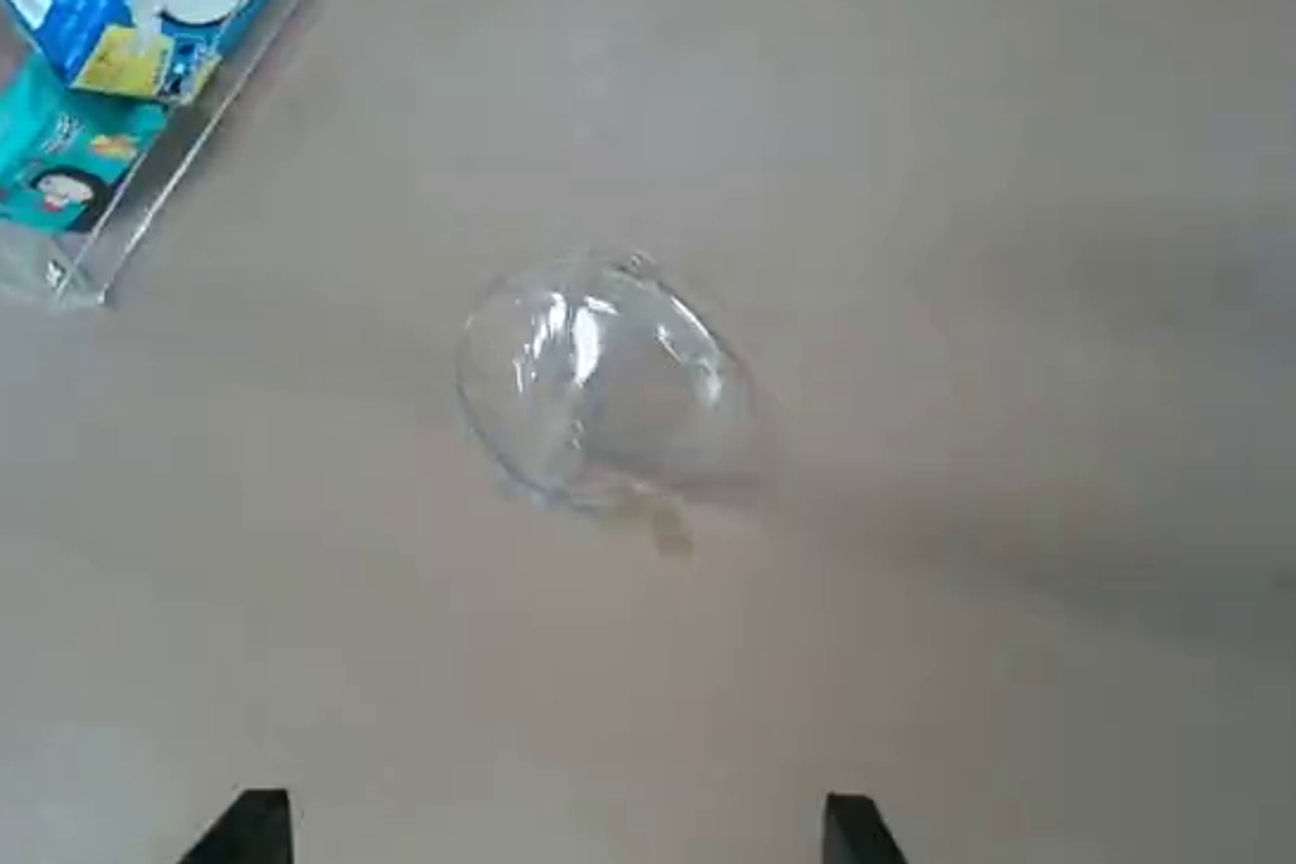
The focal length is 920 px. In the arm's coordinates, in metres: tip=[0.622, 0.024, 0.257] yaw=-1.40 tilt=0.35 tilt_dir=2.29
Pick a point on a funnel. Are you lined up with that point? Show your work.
Funnel: at (604, 390)
Going straight down, the gripper lands at: (783, 450)
Offset right in the picture ≈ -0.080 m
Offset up in the picture ≈ 0.022 m
Picture right, in the arm's axes = (cos(yaw), sin(yaw)) = (cos(-1.40), sin(-1.40)) = (0.170, -0.985)
Picture up, in the arm's axes = (-sin(yaw), cos(yaw)) = (0.985, 0.170)
Move = offset right * picture right + offset up * picture up = -0.080 * (0.170, -0.985) + 0.022 * (0.985, 0.170) = (0.008, 0.083) m
Goal = tip + move = (0.622, 0.024) + (0.008, 0.083) = (0.630, 0.107) m
Distance to move = sqrt(0.008^2 + 0.083^2) = 0.083 m
Lined up (within 0.02 m)? 0.083 >= 0.02, so no
